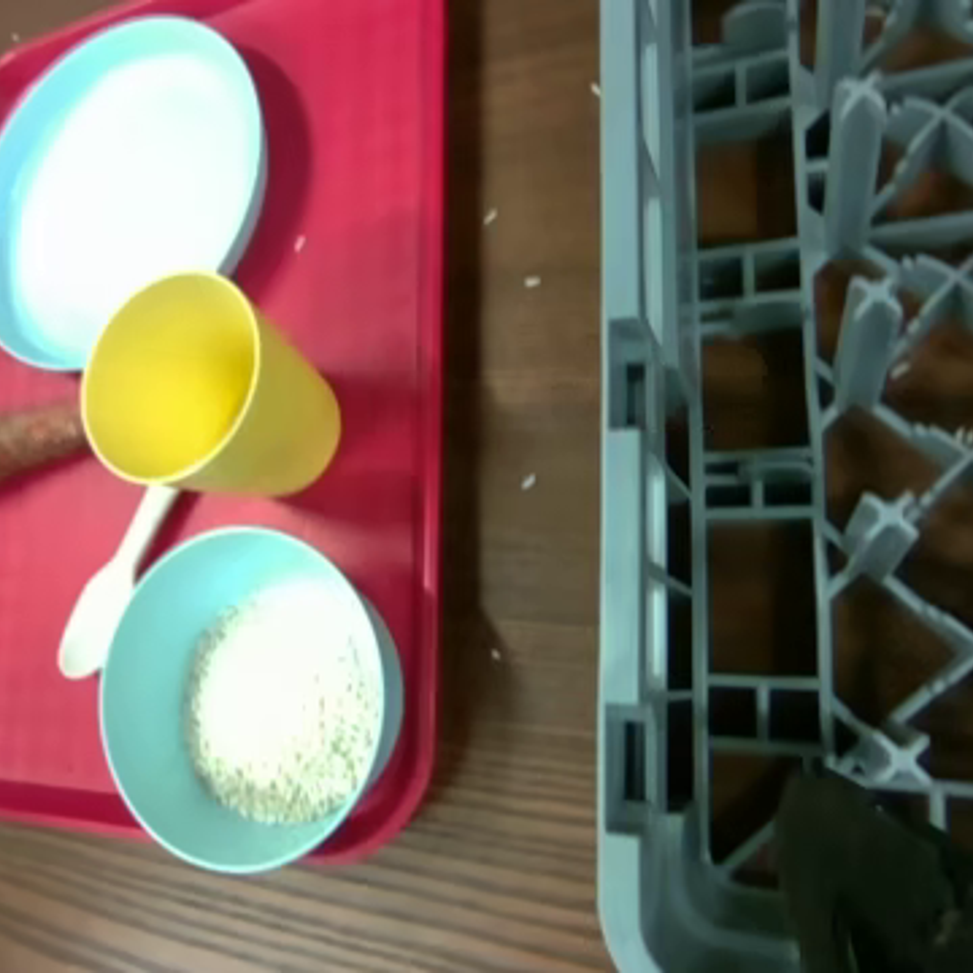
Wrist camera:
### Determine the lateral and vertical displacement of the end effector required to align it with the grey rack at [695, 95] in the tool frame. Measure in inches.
4.7 in to the right, then 2.7 in up

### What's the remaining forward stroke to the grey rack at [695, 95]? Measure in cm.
27.2 cm

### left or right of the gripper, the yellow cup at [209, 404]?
left

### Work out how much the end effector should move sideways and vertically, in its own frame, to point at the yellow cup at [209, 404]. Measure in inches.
2.4 in to the left, then 1.8 in down

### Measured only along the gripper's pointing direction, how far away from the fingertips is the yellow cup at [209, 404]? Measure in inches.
10.2 in

